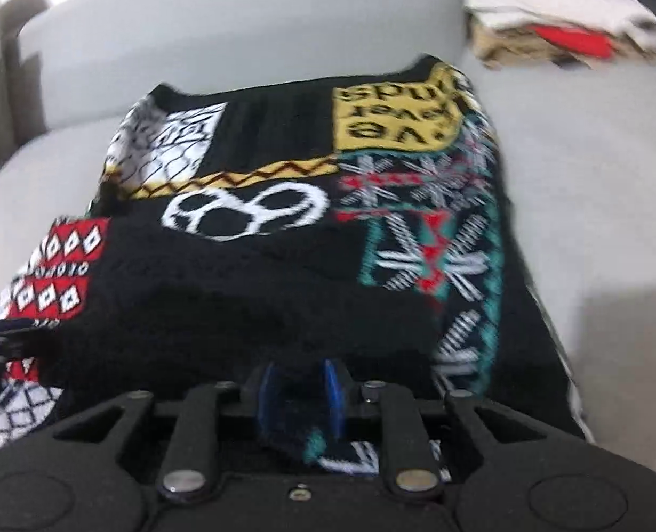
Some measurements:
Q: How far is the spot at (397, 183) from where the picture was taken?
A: 32.7 cm.
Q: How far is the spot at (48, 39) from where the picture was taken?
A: 54.9 cm.
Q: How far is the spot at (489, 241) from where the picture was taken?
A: 23.9 cm.
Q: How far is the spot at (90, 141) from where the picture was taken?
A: 54.1 cm.
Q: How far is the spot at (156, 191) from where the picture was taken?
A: 37.0 cm.
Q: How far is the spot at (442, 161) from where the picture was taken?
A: 33.9 cm.
